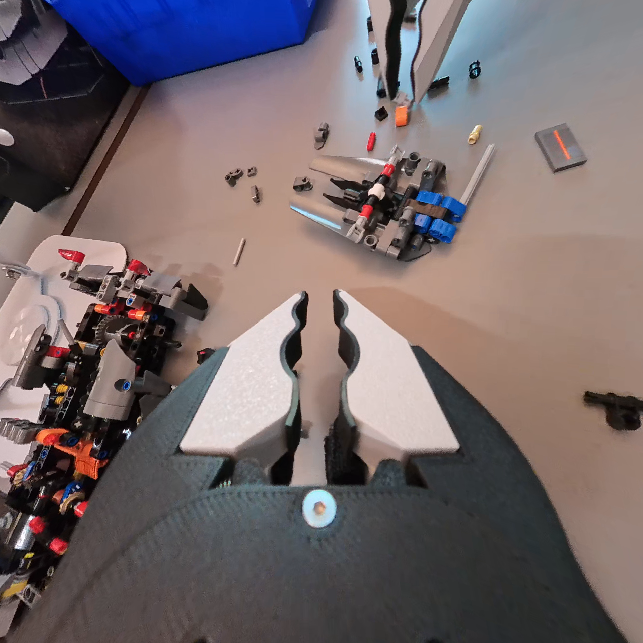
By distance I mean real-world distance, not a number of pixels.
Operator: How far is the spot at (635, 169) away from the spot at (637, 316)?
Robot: 8.7 cm
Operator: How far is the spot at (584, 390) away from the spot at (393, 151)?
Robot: 16.9 cm
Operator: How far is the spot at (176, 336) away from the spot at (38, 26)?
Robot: 39.8 cm
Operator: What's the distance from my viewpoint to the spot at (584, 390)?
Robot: 12.9 cm
